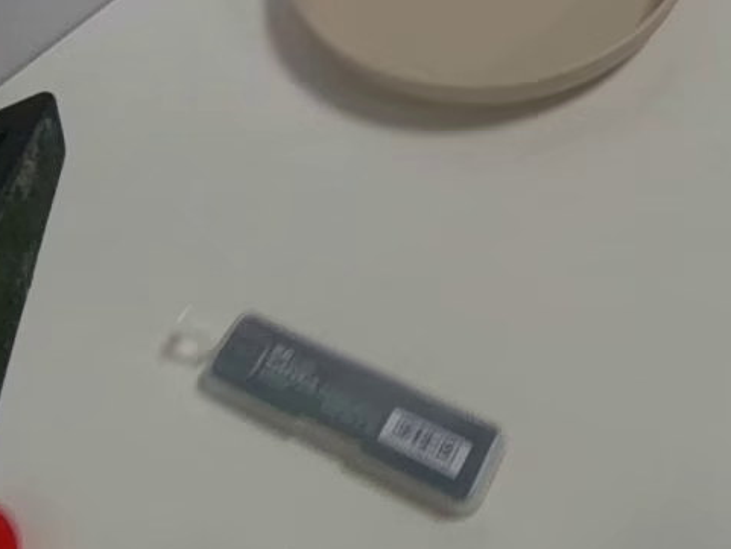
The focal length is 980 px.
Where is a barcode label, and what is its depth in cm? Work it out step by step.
Pixel: (414, 437)
Opposite edges: (386, 422), (464, 461)
Apparent span = √((464 - 386)² + (461 - 422)²) = 87 px
Physical span ≈ 3.3 cm
Depth = focal length × physical span / apparent span = 980 × 3.3 / 87 = 37.2 cm
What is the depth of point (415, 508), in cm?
38.3
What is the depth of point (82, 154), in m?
0.52
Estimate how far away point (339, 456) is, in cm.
40.2
